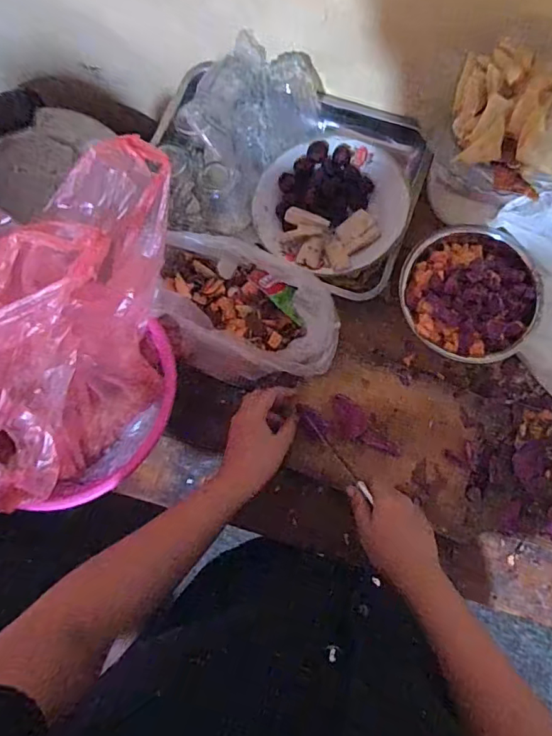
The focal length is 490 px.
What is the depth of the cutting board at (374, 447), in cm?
60.8
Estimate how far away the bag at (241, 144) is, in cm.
67.1
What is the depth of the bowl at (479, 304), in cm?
61.7
